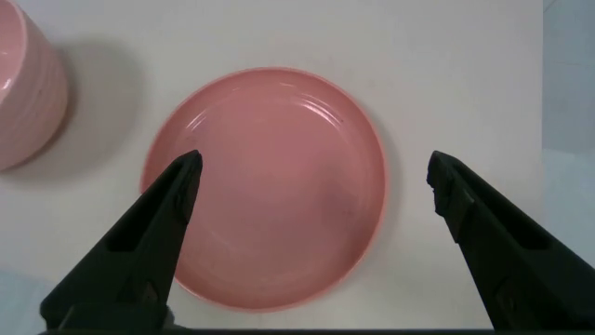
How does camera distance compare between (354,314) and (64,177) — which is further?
(64,177)

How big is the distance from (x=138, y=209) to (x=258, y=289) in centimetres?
13.2

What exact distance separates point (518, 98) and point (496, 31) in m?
0.063

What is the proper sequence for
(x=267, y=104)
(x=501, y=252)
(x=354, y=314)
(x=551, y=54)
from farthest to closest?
(x=551, y=54) → (x=267, y=104) → (x=354, y=314) → (x=501, y=252)

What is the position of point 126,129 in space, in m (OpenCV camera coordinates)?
(-0.142, -0.033, 0.254)

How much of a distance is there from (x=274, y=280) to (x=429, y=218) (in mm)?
112

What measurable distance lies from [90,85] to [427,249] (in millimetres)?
312

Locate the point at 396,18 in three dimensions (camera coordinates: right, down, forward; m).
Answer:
(0.087, -0.129, 0.258)

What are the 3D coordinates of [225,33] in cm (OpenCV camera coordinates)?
(-6.3, -12.2, 27.3)

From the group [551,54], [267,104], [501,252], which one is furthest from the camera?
[551,54]

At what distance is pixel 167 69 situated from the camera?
10.58 inches

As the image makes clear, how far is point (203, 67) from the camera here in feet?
0.868

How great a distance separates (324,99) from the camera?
0.730ft

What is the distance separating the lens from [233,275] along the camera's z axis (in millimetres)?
208

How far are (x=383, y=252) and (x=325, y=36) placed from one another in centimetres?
18.3

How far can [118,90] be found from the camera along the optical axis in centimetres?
26.8

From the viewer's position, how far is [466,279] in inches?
7.45

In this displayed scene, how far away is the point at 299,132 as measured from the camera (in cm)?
22.9

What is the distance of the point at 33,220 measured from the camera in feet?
0.787

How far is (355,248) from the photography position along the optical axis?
0.615 ft

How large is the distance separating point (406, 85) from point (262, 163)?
12.9cm

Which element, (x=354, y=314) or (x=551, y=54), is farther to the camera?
(x=551, y=54)

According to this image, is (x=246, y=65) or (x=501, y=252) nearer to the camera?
(x=501, y=252)
